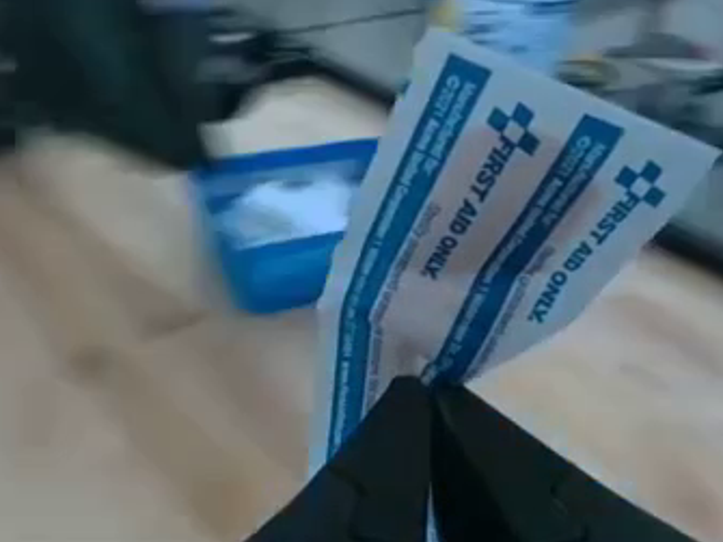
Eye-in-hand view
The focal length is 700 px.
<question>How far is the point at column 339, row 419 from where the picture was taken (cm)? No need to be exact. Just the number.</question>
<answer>12</answer>
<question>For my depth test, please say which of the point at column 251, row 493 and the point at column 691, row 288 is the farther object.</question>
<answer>point at column 691, row 288</answer>
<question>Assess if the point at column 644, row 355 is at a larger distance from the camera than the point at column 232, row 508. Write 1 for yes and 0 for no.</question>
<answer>1</answer>
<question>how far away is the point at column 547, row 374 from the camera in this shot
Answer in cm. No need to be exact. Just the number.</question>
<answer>40</answer>
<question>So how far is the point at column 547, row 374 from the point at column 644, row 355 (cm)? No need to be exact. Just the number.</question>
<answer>7</answer>
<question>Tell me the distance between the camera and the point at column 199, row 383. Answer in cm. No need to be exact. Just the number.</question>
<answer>38</answer>
